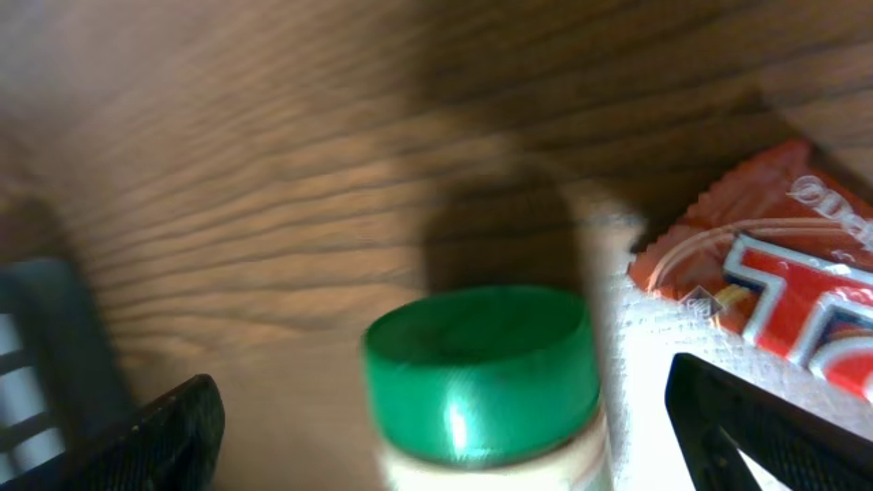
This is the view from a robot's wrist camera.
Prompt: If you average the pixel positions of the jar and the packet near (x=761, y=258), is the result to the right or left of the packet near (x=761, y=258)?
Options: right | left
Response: left

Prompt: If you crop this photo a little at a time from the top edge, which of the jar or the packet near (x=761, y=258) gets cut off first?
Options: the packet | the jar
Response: the packet

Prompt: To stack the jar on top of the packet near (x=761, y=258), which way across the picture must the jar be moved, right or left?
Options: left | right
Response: right

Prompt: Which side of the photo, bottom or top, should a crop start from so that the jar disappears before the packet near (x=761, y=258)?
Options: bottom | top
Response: bottom

